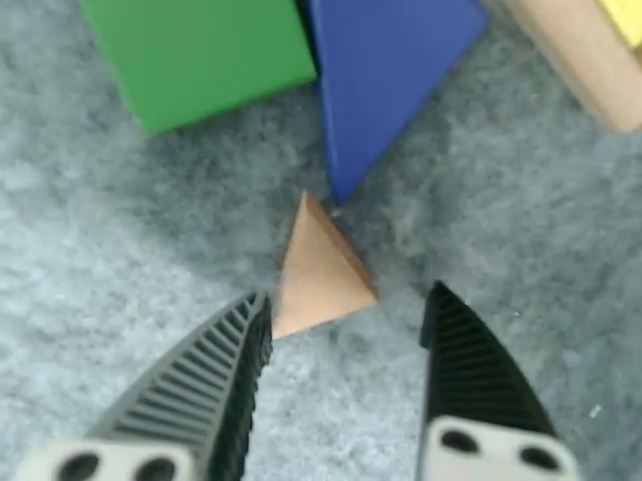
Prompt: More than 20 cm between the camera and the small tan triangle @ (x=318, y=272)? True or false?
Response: False

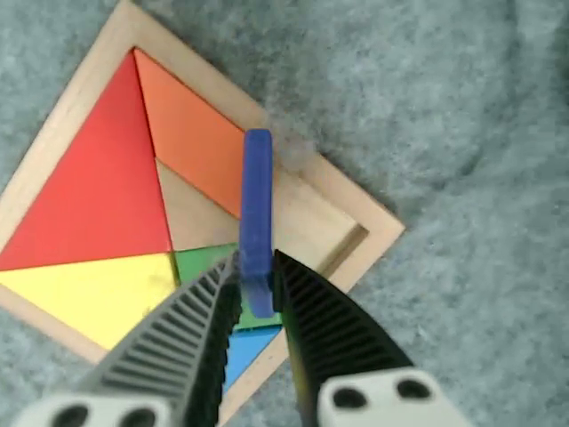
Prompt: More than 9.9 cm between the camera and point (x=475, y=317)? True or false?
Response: True

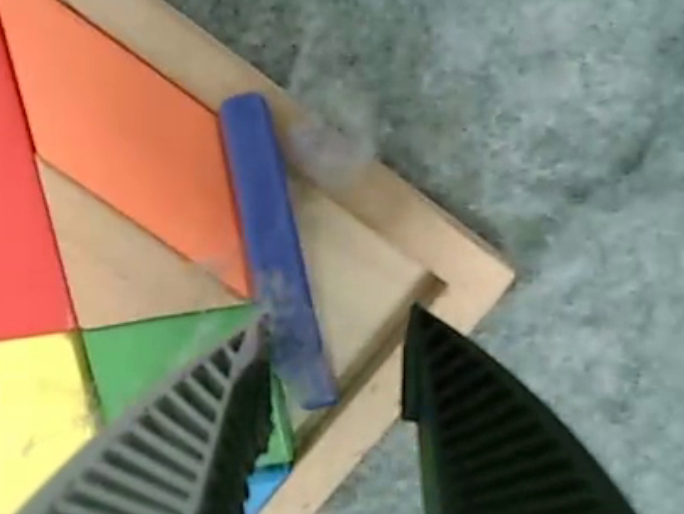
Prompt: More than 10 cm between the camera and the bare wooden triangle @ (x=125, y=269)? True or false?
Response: True

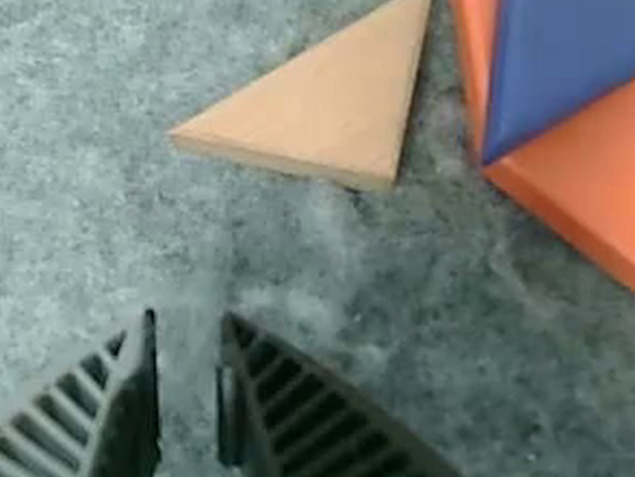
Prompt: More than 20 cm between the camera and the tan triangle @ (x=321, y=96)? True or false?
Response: False

